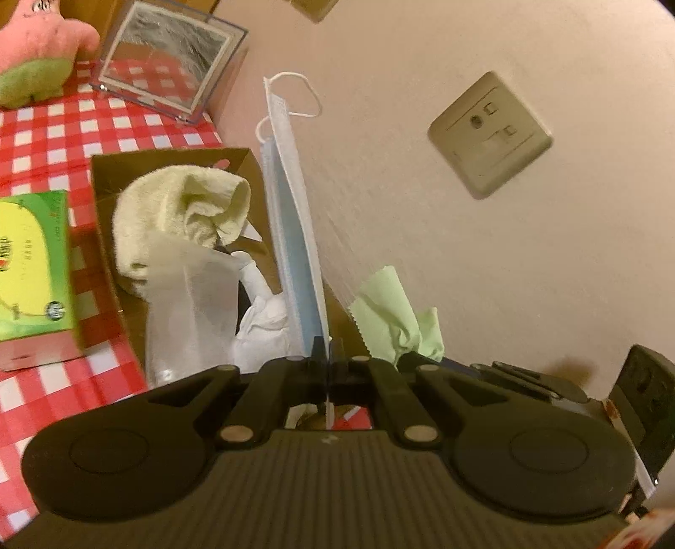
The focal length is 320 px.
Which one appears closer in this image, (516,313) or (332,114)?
(516,313)

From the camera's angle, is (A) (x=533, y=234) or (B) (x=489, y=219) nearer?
(A) (x=533, y=234)

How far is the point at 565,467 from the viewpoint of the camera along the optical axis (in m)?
0.038

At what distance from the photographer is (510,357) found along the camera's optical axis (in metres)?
0.266

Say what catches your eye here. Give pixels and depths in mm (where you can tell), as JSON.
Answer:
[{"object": "face mask", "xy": [295, 220]}, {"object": "green carton", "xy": [30, 262]}, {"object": "red checked counter", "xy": [38, 131]}, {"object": "pale rolled towel", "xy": [182, 211], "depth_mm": 285}, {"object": "brown cardboard box", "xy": [141, 162], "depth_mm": 298}]

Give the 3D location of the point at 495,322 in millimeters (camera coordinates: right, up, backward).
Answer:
(160, -53, -273)

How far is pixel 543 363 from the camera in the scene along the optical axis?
9.63 inches

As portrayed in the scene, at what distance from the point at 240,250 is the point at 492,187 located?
28.2cm

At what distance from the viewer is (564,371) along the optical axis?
231mm

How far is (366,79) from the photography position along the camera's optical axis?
0.988 feet

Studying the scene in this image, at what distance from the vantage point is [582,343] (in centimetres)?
21.5

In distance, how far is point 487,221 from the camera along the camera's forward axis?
26.0 cm

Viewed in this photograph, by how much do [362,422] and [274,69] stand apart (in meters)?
0.486

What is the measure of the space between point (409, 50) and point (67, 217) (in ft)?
1.178

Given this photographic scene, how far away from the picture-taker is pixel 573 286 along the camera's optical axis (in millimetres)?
215

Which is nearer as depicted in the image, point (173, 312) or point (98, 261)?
point (173, 312)

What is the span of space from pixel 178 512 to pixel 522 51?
33.8 centimetres

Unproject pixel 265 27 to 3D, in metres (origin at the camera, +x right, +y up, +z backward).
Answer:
(-0.099, 0.370, -0.375)
